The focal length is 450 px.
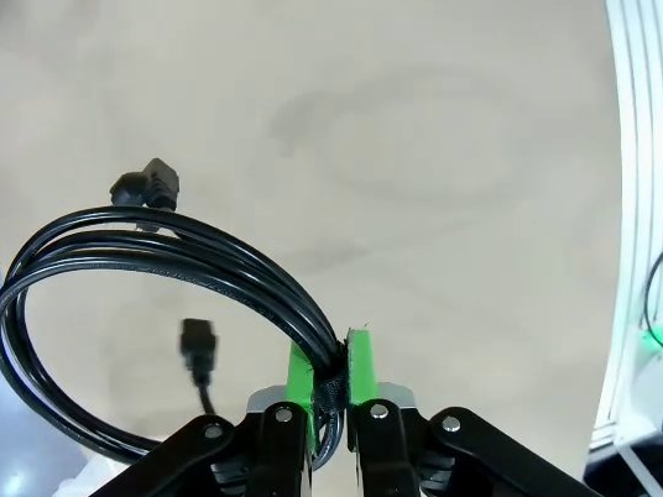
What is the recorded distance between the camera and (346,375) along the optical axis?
0.133m

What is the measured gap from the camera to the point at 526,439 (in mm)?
434

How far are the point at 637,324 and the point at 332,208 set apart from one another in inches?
20.84

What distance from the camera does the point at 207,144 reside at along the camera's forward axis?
0.332 meters

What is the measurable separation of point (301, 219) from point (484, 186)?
0.491ft

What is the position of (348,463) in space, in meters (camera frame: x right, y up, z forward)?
(0.017, -0.224, 0.433)

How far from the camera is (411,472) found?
83 millimetres

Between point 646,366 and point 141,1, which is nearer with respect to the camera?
point 141,1

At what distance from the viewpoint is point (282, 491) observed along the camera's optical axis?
8.0cm

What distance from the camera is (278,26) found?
30.5 cm

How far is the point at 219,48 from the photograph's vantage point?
309mm

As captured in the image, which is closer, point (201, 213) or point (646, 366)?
point (201, 213)

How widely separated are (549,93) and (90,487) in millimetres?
524

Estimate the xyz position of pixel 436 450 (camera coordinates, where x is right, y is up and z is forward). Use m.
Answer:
(0.025, -0.049, 0.099)

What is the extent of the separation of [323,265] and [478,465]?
0.917 ft

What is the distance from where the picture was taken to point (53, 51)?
0.302 m

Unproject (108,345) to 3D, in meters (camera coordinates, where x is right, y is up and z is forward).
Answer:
(-0.213, -0.093, 0.387)

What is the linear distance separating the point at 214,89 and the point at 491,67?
21.5cm

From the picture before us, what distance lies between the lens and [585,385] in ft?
1.356

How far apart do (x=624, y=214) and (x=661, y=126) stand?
0.439 ft

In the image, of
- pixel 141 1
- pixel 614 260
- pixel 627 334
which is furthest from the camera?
pixel 627 334

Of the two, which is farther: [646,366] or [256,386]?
[646,366]

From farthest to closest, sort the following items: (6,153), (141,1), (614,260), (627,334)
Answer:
(627,334)
(614,260)
(6,153)
(141,1)
